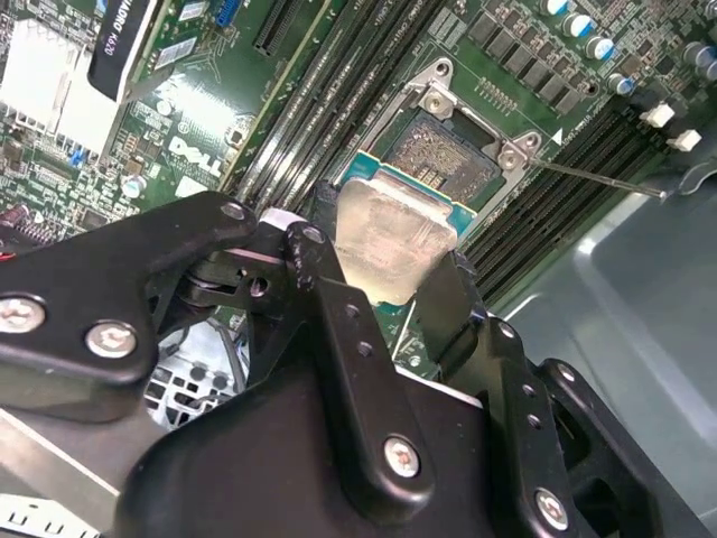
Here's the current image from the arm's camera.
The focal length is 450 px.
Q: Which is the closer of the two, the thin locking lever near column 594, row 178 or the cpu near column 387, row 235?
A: The cpu.
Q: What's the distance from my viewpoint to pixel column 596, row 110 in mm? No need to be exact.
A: ~202 mm.
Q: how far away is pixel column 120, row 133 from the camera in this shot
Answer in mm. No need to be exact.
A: ~206 mm.
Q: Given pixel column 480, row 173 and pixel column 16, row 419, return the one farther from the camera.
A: Pixel column 480, row 173.
